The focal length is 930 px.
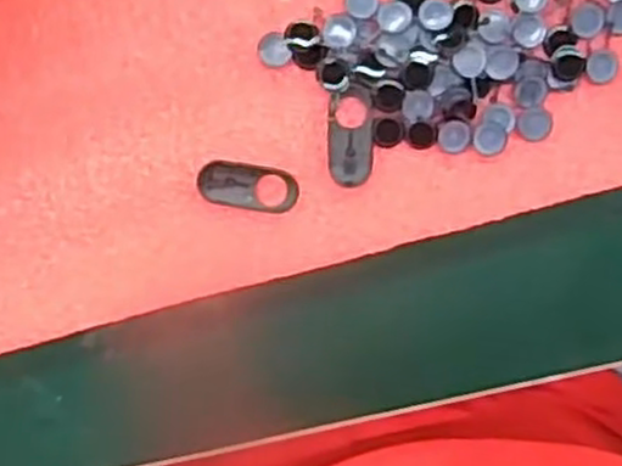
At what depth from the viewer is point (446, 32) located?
0.294m

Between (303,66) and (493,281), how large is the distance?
9.9 cm

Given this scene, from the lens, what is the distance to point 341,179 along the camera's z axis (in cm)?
30.1

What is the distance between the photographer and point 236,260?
30.3 cm

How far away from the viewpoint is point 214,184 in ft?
0.982

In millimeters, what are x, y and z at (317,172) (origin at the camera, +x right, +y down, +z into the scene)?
(2, -20, 301)

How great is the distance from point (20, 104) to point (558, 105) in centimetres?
17.2

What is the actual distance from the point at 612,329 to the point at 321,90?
129 millimetres

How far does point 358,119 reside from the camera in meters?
0.299

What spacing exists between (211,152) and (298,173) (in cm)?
2.9

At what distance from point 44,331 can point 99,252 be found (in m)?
0.031

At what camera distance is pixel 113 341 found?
0.317m

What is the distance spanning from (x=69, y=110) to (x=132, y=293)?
0.062 meters

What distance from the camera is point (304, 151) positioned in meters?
0.301

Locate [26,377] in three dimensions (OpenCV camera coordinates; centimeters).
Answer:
(-9.5, 4.9, 31.5)

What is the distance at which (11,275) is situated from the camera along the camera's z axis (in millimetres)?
303

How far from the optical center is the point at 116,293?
11.97 inches

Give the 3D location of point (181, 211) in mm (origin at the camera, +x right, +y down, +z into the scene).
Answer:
(-42, -7, 302)
